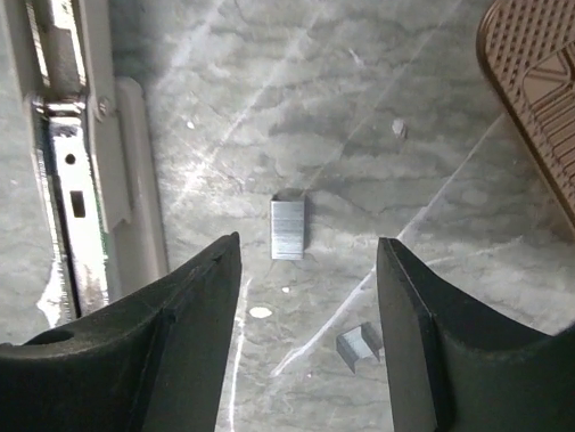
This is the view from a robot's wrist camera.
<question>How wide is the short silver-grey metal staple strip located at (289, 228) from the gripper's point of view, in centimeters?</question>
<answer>1.4 cm.</answer>
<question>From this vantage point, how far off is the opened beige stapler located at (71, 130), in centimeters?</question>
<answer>15.5 cm.</answer>
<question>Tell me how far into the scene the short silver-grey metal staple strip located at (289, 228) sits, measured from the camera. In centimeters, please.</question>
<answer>19.3 cm.</answer>
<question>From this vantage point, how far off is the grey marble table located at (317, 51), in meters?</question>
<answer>0.171 m.</answer>
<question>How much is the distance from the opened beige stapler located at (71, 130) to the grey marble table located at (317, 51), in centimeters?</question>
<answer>8.4 cm.</answer>
